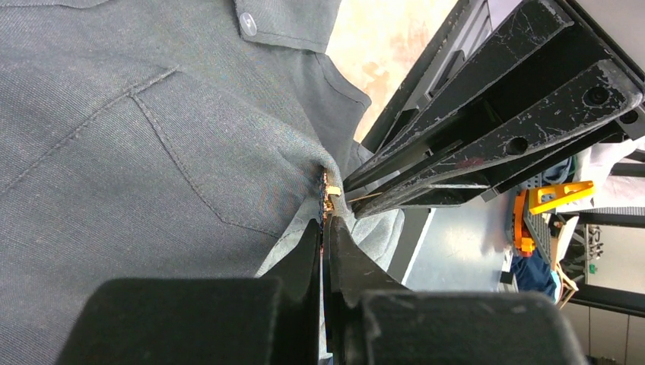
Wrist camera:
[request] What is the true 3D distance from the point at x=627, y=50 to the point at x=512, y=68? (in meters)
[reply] 0.045 meters.
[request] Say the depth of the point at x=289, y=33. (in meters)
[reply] 0.212 meters.
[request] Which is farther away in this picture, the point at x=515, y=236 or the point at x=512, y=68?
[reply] The point at x=515, y=236.
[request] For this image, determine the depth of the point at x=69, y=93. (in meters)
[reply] 0.112 meters.
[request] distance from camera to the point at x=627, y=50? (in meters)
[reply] 0.138 meters.
